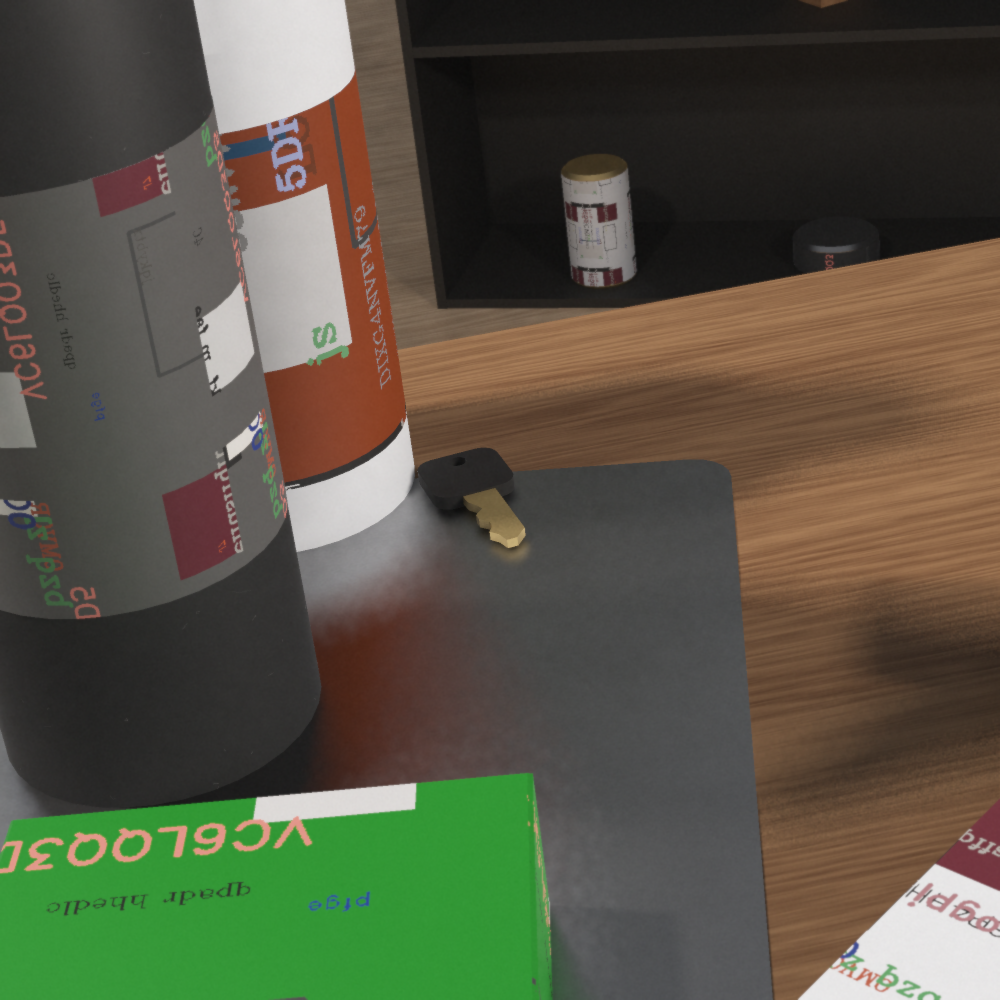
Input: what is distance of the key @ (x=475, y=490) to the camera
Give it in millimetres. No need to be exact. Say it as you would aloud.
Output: four hundred forty-seven millimetres
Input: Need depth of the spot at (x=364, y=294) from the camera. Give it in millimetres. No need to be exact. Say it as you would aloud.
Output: four hundred twenty-six millimetres
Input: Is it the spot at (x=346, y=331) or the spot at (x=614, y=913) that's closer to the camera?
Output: the spot at (x=614, y=913)
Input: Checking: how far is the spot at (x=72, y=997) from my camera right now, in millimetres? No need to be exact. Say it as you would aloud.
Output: two hundred eighty-six millimetres
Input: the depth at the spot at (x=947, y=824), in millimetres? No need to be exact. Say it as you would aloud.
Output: three hundred thirty-nine millimetres
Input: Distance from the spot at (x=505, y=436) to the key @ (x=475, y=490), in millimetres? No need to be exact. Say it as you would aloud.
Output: thirty-one millimetres
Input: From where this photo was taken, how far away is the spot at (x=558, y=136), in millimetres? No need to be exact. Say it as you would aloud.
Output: two thousand two hundred nine millimetres
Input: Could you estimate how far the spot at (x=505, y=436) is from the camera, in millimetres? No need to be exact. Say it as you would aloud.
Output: four hundred seventy-five millimetres
